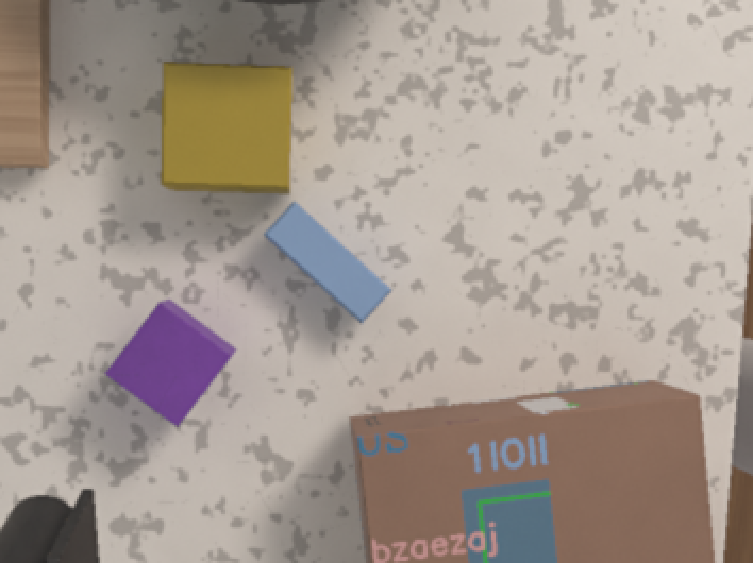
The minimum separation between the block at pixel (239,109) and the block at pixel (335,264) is 0.004m.
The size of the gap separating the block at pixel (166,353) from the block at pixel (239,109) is 0.049m.
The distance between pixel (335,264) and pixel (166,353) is 0.082m.
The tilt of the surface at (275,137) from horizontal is 0°.
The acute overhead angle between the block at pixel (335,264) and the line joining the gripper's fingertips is 42°.
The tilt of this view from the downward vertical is 4°.
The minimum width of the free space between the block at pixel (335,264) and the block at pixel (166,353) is 0.047m.
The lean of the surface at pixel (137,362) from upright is 90°.
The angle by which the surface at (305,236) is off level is 0°.
